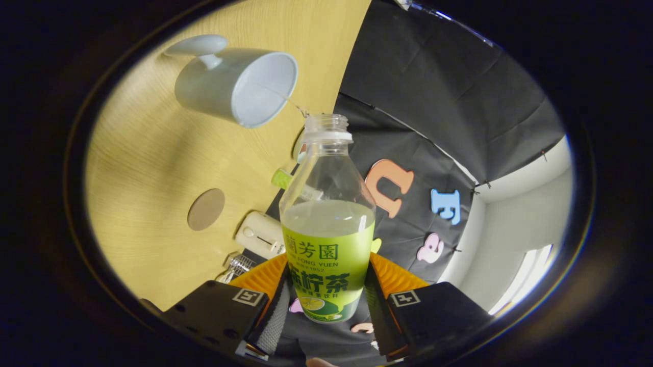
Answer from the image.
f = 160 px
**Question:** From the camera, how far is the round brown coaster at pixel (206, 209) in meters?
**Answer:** From where the picture was taken, the round brown coaster at pixel (206, 209) is about 0.286m away.

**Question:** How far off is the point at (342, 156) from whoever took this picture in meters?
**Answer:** Looking through the camera, the point at (342, 156) is about 0.101m away.

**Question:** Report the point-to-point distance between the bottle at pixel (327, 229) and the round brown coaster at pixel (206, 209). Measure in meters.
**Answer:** In the real scene, the bottle at pixel (327, 229) and the round brown coaster at pixel (206, 209) are separated by 0.341m, point to point.

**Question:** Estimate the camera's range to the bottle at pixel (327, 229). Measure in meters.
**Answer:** The depth of the bottle at pixel (327, 229) is 0.086m.

